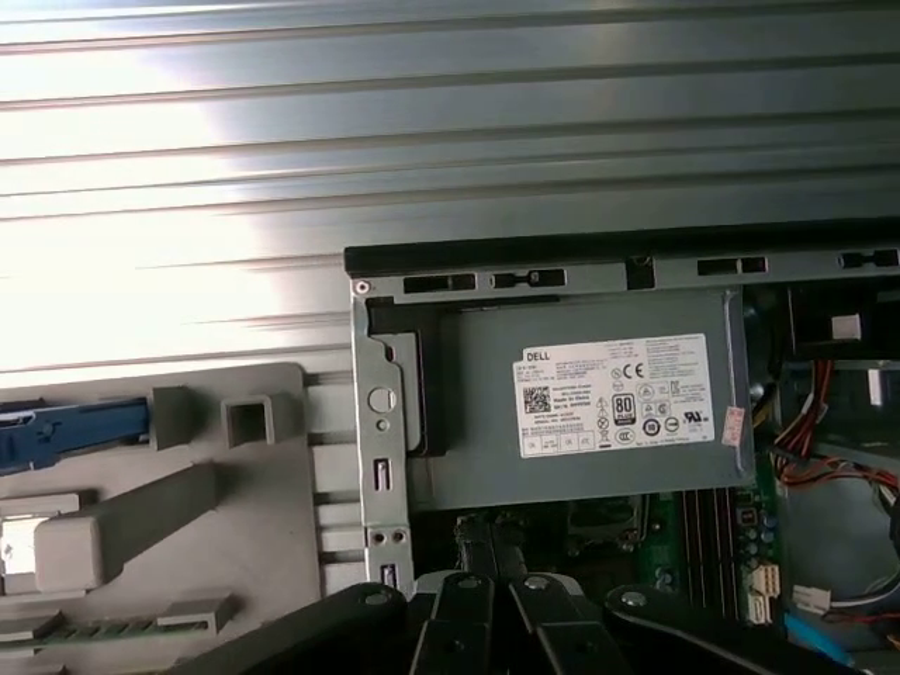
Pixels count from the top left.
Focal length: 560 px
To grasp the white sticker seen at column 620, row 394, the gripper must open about 0.041 m.
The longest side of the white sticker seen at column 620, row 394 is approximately 0.077 m.
